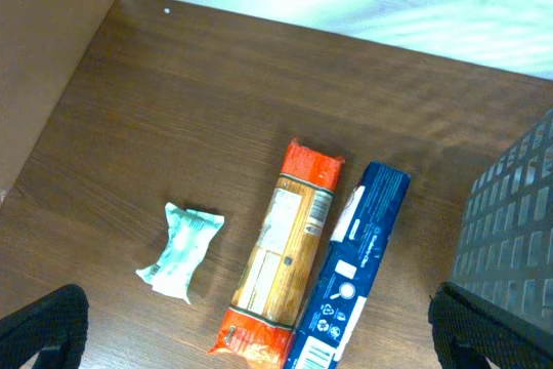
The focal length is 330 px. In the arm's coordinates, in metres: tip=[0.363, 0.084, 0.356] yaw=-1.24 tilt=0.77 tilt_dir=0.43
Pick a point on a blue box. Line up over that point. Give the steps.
Blue box: at (366, 221)
Where the gripper would land: (294, 293)
Offset right in the picture ≈ 0.085 m
Offset up in the picture ≈ 0.082 m
Picture right, in the arm's axes = (cos(yaw), sin(yaw)) = (cos(-1.24), sin(-1.24)) = (0.325, -0.946)
Picture up, in the arm's axes = (-sin(yaw), cos(yaw)) = (0.946, 0.325)
Move = offset right × picture right + offset up × picture up = 0.085 × (0.325, -0.946) + 0.082 × (0.946, 0.325) = (0.105, -0.054) m
New position = tip + move = (0.363, 0.084) + (0.105, -0.054) = (0.468, 0.030) m
Distance to move = √(0.105² + (-0.054)²) = 0.118 m
Lined up before the move (within 0.02 m)? 0.118 ≥ 0.02, so no
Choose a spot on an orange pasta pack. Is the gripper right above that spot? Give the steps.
Orange pasta pack: at (265, 303)
Where the gripper would land: (294, 293)
Offset right in the picture ≈ -0.036 m
Offset up in the picture ≈ -0.012 m
Picture right, in the arm's axes = (cos(yaw), sin(yaw)) = (cos(-1.24), sin(-1.24)) = (0.325, -0.946)
Picture up, in the arm's axes = (-sin(yaw), cos(yaw)) = (0.946, 0.325)
Move = offset right × picture right + offset up × picture up = -0.036 × (0.325, -0.946) + (-0.012) × (0.946, 0.325) = (-0.023, 0.030) m
New position = tip + move = (0.363, 0.084) + (-0.023, 0.030) = (0.340, 0.114) m
Distance to move = √((-0.023)² + 0.030²) = 0.038 m
Lined up (within 0.02 m)? 0.038 ≥ 0.02, so no
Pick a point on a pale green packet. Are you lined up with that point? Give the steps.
Pale green packet: at (195, 226)
Where the gripper would land: (294, 293)
Offset right in the picture ≈ -0.134 m
Offset up in the picture ≈ 0.085 m
Picture right, in the arm's axes = (cos(yaw), sin(yaw)) = (cos(-1.24), sin(-1.24)) = (0.325, -0.946)
Picture up, in the arm's axes = (-sin(yaw), cos(yaw)) = (0.946, 0.325)
Move = offset right × picture right + offset up × picture up = -0.134 × (0.325, -0.946) + 0.085 × (0.946, 0.325) = (0.037, 0.154) m
New position = tip + move = (0.363, 0.084) + (0.037, 0.154) = (0.400, 0.238) m
Distance to move = √(0.037² + 0.154²) = 0.158 m
Lined up (within 0.02 m)? 0.158 ≥ 0.02, so no
